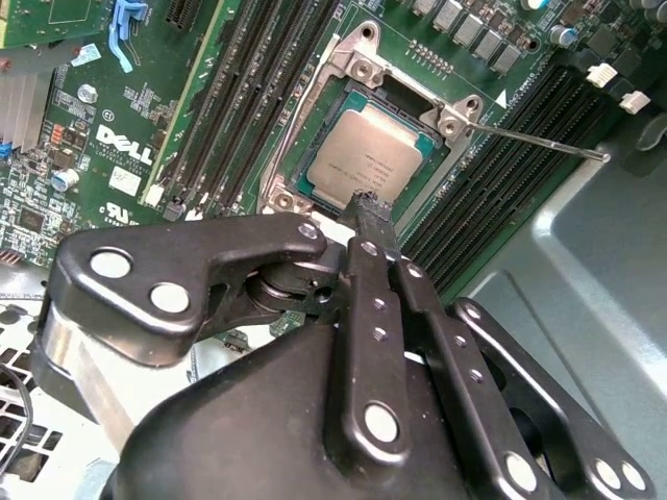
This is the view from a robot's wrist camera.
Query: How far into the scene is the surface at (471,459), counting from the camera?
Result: 70 mm
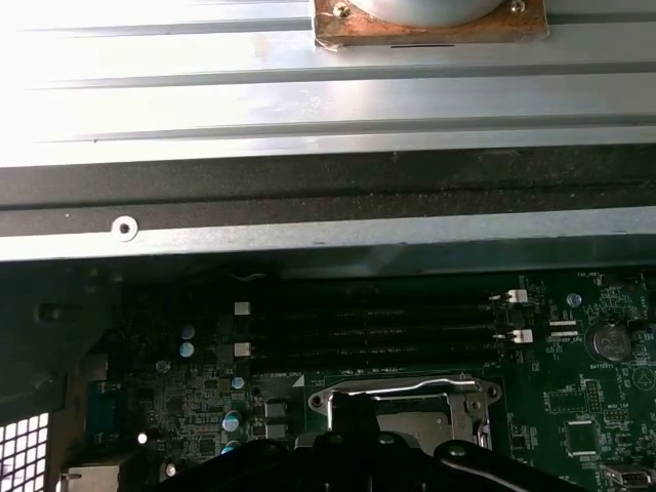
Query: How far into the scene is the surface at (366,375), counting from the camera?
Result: 216 mm
